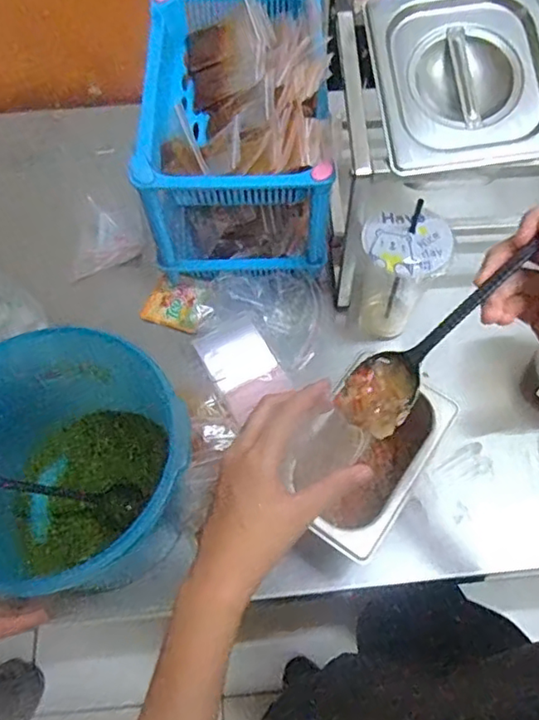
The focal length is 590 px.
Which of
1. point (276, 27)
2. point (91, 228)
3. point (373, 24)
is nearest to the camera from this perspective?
point (373, 24)

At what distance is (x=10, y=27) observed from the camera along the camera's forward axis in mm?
1889

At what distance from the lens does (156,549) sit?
23.05 inches

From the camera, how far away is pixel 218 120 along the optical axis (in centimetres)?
65.7

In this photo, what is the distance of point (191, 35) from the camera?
681mm

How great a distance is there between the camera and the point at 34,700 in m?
1.296

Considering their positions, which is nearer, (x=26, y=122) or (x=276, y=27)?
(x=276, y=27)

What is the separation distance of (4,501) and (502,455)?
1.613 feet

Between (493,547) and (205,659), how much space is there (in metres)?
0.357

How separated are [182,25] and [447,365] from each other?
1.658ft

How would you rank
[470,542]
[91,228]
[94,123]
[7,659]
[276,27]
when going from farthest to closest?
[7,659] > [94,123] > [91,228] > [276,27] > [470,542]

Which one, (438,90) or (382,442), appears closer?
(438,90)

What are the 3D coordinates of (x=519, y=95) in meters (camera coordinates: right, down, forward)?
(0.226, -0.239, 0.523)

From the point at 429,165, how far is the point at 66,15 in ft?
5.950

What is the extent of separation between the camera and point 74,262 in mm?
734

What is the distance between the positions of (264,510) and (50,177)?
621mm

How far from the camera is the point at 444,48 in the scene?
0.535 metres

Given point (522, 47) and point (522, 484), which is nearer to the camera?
point (522, 47)

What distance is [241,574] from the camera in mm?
368

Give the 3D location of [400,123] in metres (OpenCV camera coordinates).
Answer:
(0.116, -0.210, 0.516)

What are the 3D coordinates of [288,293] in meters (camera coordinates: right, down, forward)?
(0.023, -0.079, 0.698)

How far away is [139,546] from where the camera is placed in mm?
577

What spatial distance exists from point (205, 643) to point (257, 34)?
63.0cm
